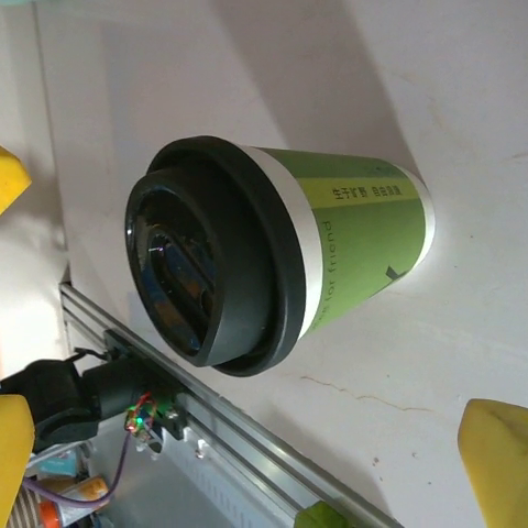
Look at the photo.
1. The coffee at (330, 259): how far in front of the fingers, along the direction the hand points?
(A) 62 mm (B) 122 mm
(A)
2. What horizontal-and-vertical displacement aligns the gripper with the coffee at (330, 259)?
(A) left: 28 mm, then up: 9 mm (B) right: 28 mm, then up: 9 mm
(B)
